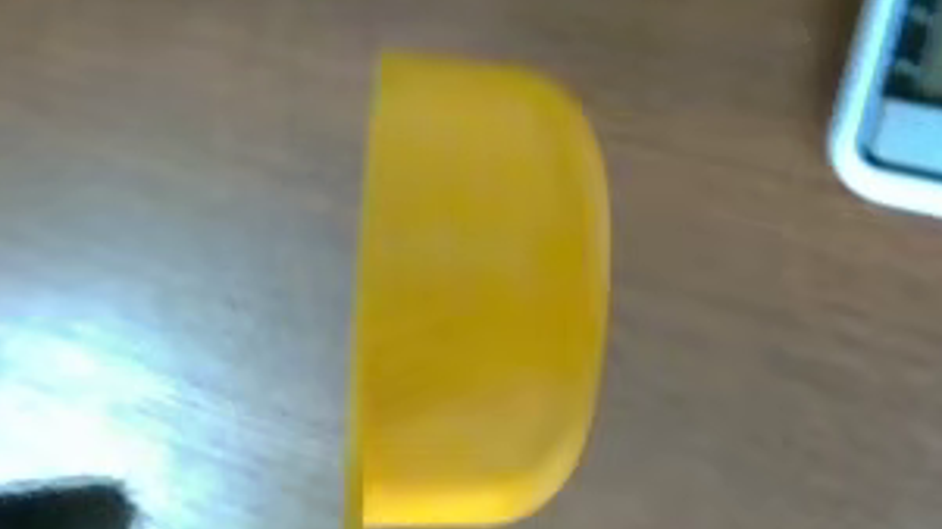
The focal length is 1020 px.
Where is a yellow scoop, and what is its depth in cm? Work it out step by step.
Location: (483, 280)
Opposite edges: (356, 342), (600, 358)
Span in pixels = √((600 − 356)² + (358 − 342)²) = 245 px
Real span ≈ 2.7 cm
Depth = focal length × real span / span in pixels = 1020 × 2.7 / 245 = 11.2 cm
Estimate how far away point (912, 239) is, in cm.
22.6
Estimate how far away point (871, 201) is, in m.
0.230
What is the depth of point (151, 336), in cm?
32.4
